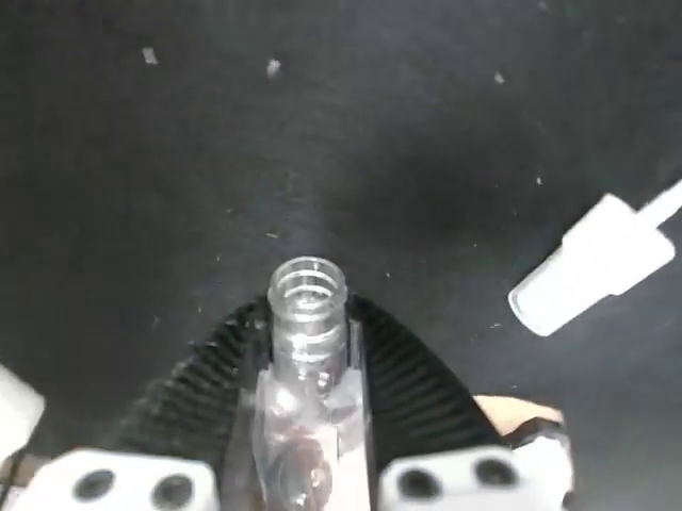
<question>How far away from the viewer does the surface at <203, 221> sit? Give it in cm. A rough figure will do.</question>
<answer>14</answer>
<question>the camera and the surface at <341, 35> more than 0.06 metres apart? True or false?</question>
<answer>True</answer>
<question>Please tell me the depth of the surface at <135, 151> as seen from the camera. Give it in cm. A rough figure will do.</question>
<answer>13</answer>
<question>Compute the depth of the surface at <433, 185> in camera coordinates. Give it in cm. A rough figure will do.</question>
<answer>14</answer>
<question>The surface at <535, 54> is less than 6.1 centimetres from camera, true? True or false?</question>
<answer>False</answer>
